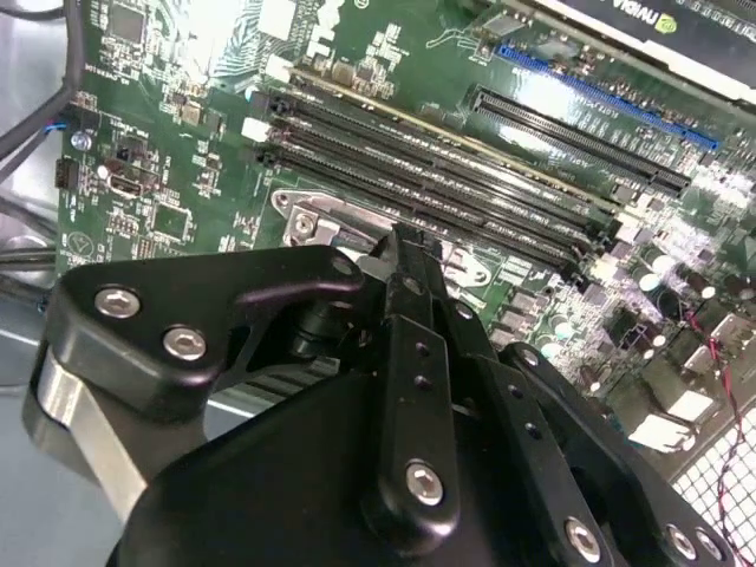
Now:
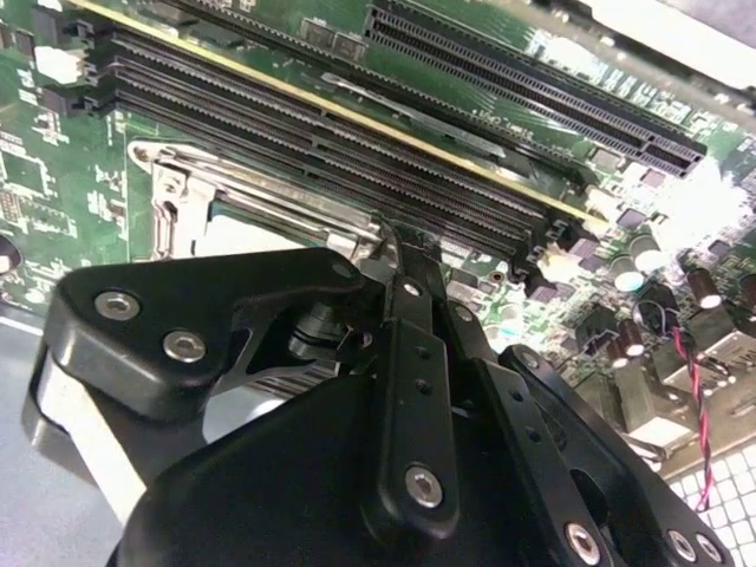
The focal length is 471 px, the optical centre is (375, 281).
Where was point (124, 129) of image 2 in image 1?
[270, 182]
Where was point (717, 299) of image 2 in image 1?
[713, 290]
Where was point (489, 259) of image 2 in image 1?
[543, 276]
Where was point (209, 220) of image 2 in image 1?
hidden
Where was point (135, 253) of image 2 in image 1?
hidden
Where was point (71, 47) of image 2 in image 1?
[268, 119]
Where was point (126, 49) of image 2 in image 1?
[294, 123]
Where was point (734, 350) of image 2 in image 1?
[731, 330]
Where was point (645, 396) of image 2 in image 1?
[672, 379]
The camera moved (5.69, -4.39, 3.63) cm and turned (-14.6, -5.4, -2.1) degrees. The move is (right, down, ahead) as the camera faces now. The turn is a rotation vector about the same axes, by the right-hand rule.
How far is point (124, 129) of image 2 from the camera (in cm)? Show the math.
In image 1: (270, 182)
Lens distortion: small
Corrected for the turn = (270, 182) rotated by (14.6, 5.4, 2.1) degrees = (315, 46)
Disparity in x = 315 - 124 = 191 px
Pixels from centre = 315 - 375 = -60 px
Depth = (focal length * move right - pixels from centre * move ahead) / disparity = (471 * 5.69 - (-60) * 3.63) / 191 = (2679.99 - (-217.8)) / 191 = 2897.79 / 191 = 15.2 cm
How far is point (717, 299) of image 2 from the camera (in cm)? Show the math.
In image 1: (713, 290)
Lens distortion: small
Corrected for the turn = (713, 290) rotated by (14.6, 5.4, 2.1) degrees = (797, 178)
Disparity in y = 178 - 299 = -121 px
Pixels from centre = 178 - 281 = -103 px
Depth = (focal length * move down - pixels from centre * move ahead) / disparity = (471 * (-4.39) - (-103) * 3.63) / (-121) = (-2067.69 - (-373.89)) / (-121) = -1693.8 / (-121) = 14.0 cm
